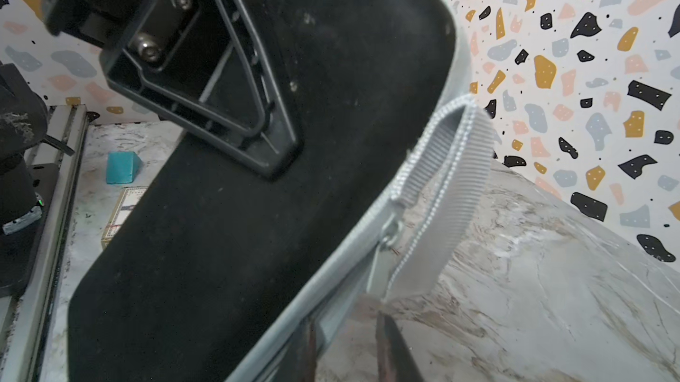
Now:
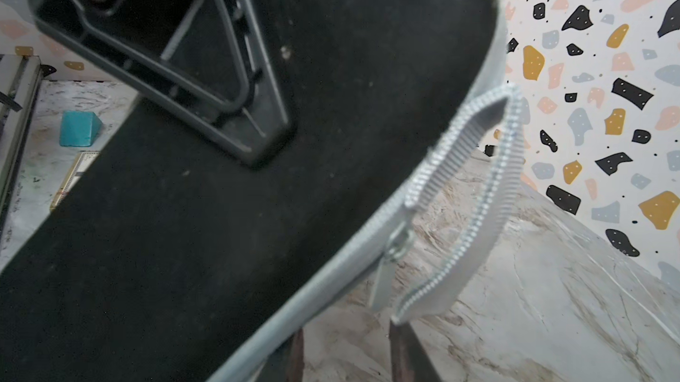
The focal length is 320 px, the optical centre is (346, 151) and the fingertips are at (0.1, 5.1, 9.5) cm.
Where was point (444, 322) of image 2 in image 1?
[467, 334]
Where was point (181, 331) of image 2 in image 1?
[219, 316]
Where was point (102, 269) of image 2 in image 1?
[156, 272]
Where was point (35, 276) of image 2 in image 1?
[106, 283]
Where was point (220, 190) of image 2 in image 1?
[246, 200]
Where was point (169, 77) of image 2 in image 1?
[205, 114]
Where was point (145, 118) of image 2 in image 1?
[188, 148]
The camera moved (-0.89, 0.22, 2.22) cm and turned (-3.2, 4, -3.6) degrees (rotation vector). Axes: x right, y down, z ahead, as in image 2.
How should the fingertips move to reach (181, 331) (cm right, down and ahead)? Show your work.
In image 1: (219, 316)
Lens distortion: small, but non-square pixels can throw off triangulation
Depth ≈ 7.6 cm
Right of the camera ≈ -3.9 cm
Down from the camera ≈ 4.0 cm
From the fingertips = (right, down, depth) - fingertips = (-3.9, 4.0, 7.6) - (0.1, 5.1, 9.5) = (-4.0, -1.1, -1.9) cm
If I closed now, would that point be between the fingertips? no
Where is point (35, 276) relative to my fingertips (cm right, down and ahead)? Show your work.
In image 1: (106, 283)
Lens distortion: small
With the camera's turn undone = (106, 283) rotated by (3.2, -4, 3.6) degrees = (67, 253)
Shift in x = 67 - 35 = 32 px
Pixels from centre = 67 - 346 = -279 px
Depth = (focal length × move right - pixels from centre × move ahead) / shift = (320 × (-0.89) - (-279) × 2.22) / 32 = (-284.8 - (-619.38)) / 32 = 334.58 / 32 = 10.5 cm
Right of the camera ≈ -10.2 cm
Down from the camera ≈ 3.8 cm
From the fingertips = (right, down, depth) - fingertips = (-10.2, 3.8, 10.5) - (0.1, 5.1, 9.5) = (-10.3, -1.3, 1.0) cm
If I closed now, would that point be between the fingertips? no
